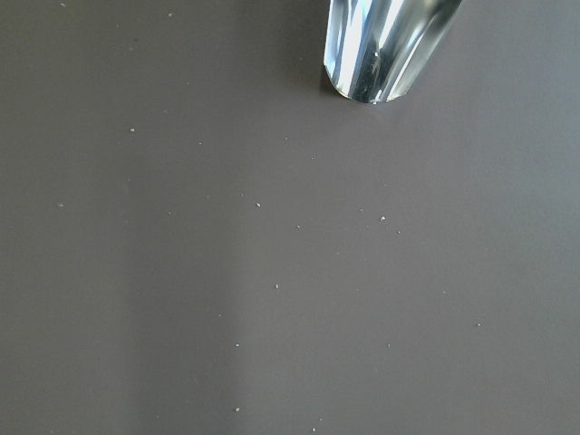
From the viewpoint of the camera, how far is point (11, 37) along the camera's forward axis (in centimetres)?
33.3

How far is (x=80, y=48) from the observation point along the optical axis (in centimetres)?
33.4

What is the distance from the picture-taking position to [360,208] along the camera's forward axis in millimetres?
344

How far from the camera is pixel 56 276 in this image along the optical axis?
0.35m

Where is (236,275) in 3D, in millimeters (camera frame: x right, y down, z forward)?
(-45, 50, 348)

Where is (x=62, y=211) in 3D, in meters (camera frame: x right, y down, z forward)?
(-0.188, -0.004, 0.344)

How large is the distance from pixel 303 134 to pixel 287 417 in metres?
0.24

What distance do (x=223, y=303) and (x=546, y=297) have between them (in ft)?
0.89

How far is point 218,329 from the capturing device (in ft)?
1.15

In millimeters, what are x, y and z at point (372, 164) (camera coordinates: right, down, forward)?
(66, -42, 341)

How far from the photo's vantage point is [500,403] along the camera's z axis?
0.36 meters

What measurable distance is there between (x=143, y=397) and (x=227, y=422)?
0.245 feet

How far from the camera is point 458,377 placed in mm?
355

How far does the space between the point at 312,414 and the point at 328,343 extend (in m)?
0.06

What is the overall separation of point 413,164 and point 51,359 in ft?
1.13

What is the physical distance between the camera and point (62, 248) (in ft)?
1.14

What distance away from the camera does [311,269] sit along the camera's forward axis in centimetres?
34.8

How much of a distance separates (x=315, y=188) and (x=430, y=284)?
124 mm
